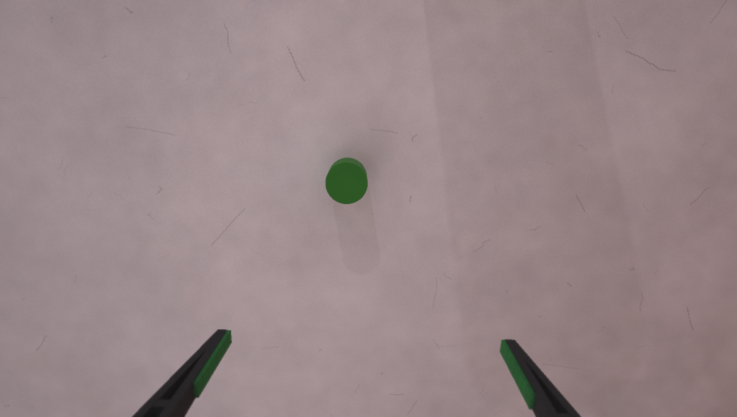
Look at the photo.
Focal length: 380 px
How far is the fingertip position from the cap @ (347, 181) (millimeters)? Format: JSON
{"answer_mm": 80}
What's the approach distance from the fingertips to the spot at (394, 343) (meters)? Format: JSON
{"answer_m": 0.089}
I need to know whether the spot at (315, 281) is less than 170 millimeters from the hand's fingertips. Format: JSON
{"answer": true}
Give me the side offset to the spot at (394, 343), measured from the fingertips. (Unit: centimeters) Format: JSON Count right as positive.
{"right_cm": 1.4}
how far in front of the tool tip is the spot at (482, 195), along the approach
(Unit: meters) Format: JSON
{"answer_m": 0.092}
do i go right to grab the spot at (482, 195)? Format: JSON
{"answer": true}
